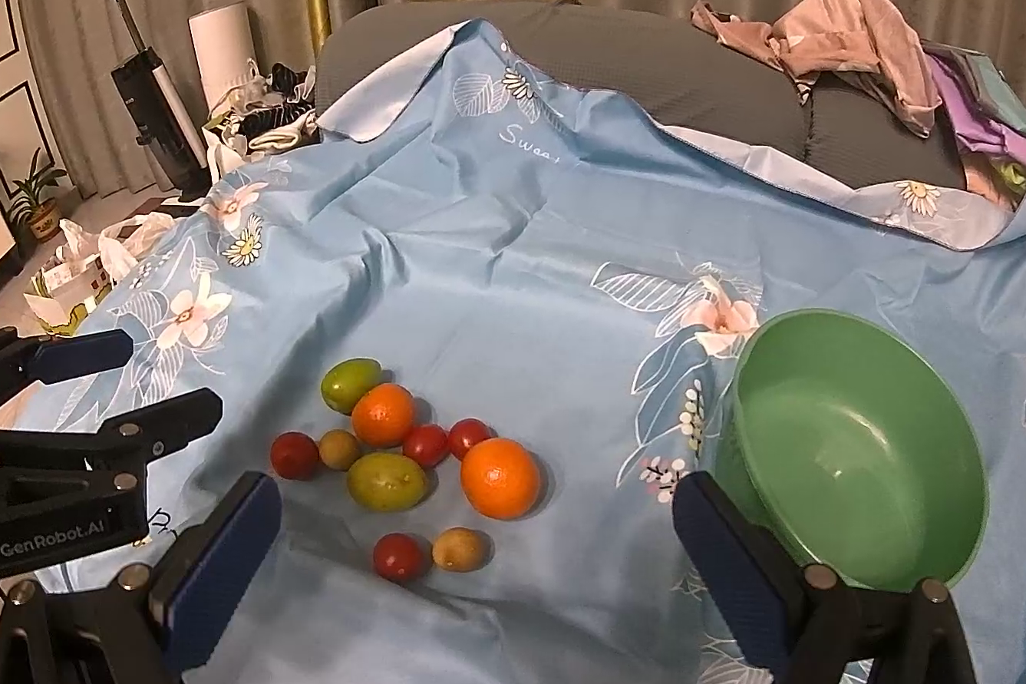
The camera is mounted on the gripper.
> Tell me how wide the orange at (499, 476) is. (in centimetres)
roughly 4.5 cm
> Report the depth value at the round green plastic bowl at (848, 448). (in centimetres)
roughly 26.0 cm
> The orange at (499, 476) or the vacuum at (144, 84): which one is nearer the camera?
the orange
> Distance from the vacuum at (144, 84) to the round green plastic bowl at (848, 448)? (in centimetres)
roughly 163.3 cm
